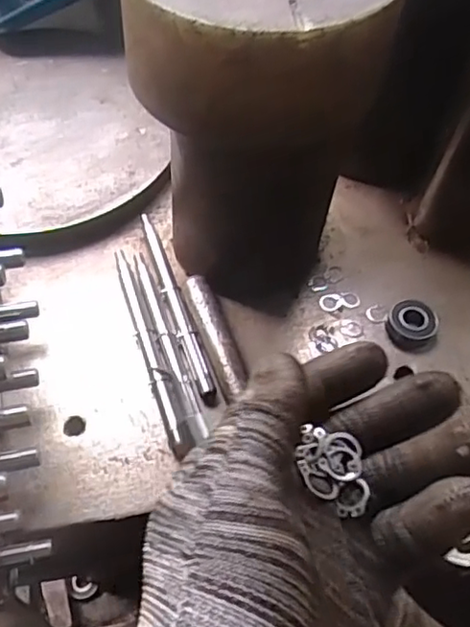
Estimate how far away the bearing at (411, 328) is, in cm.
44.1
